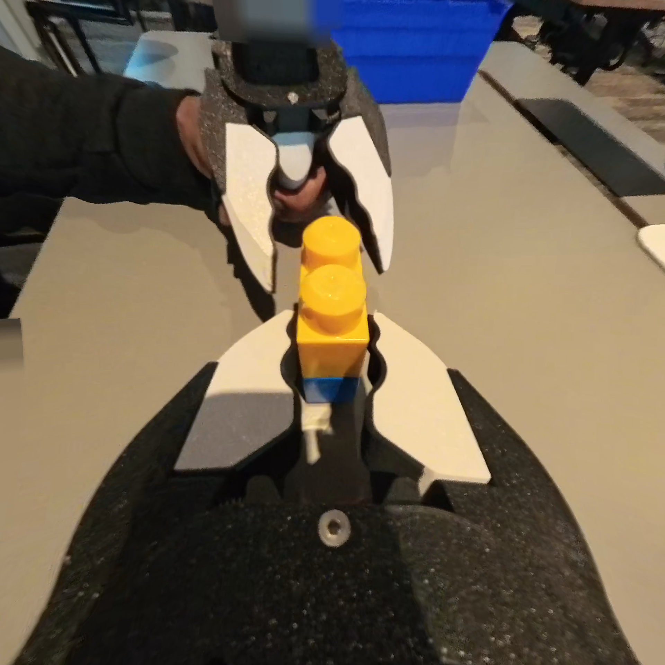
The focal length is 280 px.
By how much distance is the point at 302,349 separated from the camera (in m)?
0.120

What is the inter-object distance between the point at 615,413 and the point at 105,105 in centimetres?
45.6

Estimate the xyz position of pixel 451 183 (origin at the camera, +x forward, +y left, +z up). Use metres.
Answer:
(0.323, -0.138, 0.173)

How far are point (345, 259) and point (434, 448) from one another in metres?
0.087

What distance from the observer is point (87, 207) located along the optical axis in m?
0.263

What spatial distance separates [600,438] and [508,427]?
0.598 ft

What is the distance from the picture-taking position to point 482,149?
14.41 inches

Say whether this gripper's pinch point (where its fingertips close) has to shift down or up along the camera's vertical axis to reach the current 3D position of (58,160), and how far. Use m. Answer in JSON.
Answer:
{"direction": "up", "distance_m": 0.139}

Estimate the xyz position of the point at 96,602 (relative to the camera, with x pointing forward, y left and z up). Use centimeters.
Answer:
(4.1, 3.5, -4.0)

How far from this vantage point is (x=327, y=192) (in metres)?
0.219

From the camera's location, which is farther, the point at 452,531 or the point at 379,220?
the point at 379,220

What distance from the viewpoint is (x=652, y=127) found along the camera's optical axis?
2.329 m

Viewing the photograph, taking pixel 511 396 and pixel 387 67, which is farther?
pixel 387 67

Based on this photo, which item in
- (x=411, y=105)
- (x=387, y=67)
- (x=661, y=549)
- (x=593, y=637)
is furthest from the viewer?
(x=411, y=105)

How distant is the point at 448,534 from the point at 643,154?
0.605 meters

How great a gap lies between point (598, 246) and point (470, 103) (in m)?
0.313

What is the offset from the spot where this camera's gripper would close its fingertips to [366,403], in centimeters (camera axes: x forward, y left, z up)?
(4.1, -2.3, -5.7)

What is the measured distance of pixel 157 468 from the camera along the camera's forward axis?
6.1 cm

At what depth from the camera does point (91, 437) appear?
0.165 meters

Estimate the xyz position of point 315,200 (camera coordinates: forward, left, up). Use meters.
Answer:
(0.217, 0.013, 0.102)

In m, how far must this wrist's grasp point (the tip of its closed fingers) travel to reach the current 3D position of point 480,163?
0.343

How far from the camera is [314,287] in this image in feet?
0.353

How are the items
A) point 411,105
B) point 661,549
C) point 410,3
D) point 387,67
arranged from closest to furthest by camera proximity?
point 661,549
point 410,3
point 387,67
point 411,105

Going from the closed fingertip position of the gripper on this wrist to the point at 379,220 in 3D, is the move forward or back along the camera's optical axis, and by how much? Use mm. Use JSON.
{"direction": "forward", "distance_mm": 19}

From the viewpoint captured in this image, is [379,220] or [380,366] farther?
[379,220]

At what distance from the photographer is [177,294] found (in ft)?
0.723

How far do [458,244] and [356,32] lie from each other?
296 millimetres
